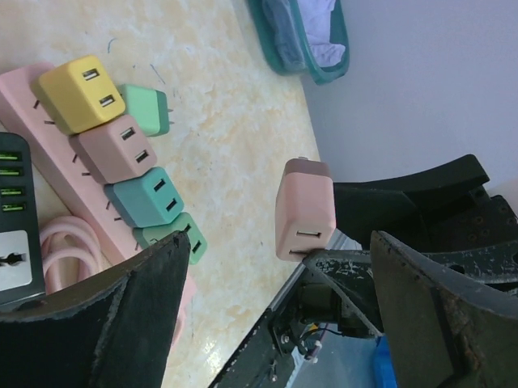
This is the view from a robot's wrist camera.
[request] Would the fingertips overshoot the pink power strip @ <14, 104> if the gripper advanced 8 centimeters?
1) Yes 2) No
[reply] 2)
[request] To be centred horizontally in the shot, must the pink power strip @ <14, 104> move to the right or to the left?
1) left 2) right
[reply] 2)
